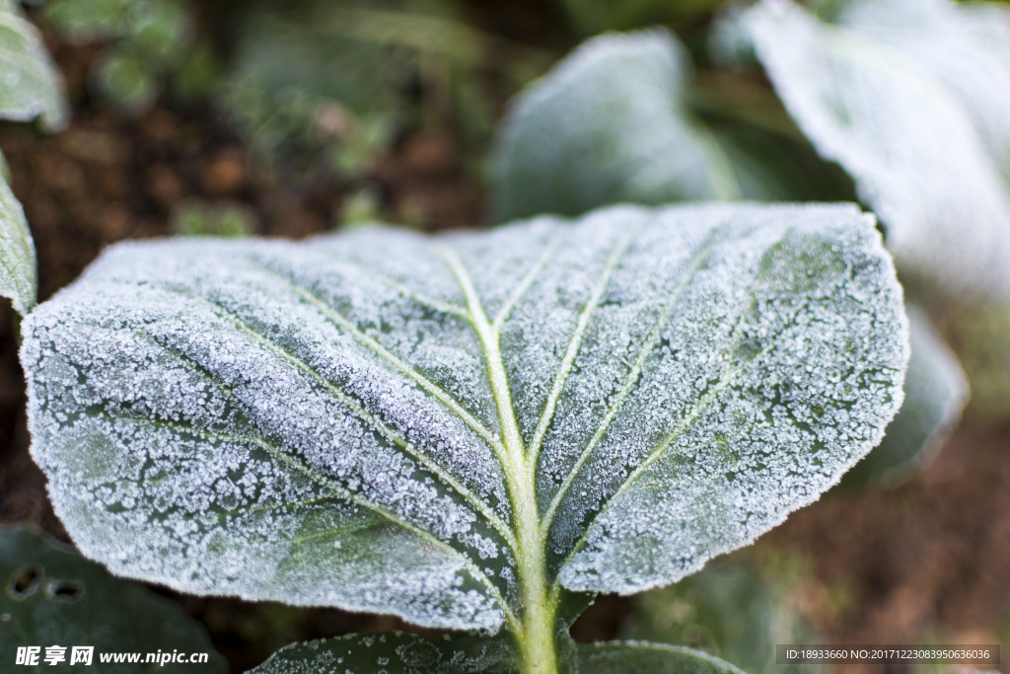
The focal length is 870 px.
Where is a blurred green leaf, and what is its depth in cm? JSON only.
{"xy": [635, 136], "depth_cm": 21.3}
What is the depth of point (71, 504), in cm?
12.2
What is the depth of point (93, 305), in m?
0.129
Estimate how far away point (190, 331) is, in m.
0.128
